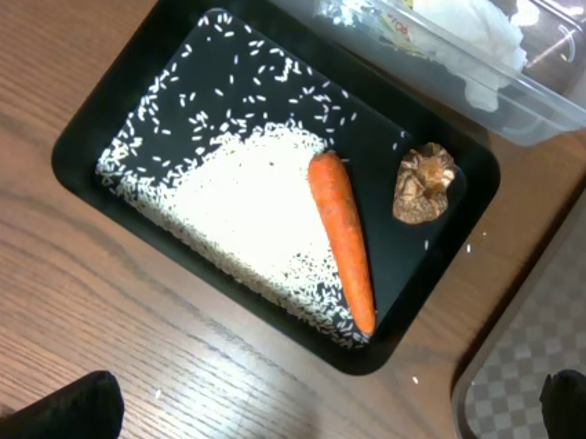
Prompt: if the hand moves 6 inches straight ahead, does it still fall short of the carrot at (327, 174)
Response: Yes

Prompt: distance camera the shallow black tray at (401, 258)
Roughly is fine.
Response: 14 inches from the camera.

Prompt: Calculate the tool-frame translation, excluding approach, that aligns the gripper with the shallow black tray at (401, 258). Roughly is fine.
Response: Aligning the claw with the shallow black tray at (401, 258) in the gripper frame takes 2 inches right and 4 inches down.

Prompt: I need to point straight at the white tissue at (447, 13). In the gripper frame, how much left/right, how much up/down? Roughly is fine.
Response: Aligning the claw with the white tissue at (447, 13) in the gripper's own frame takes 3 inches right and 3 inches up.

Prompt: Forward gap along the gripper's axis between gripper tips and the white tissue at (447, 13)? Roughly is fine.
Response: That'd be 12 inches.

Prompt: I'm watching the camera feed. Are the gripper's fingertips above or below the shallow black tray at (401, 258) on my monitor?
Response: The gripper's fingertips appear below the shallow black tray at (401, 258) in the photo.

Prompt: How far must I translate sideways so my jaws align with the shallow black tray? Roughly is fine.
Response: Probably 2 inches right.

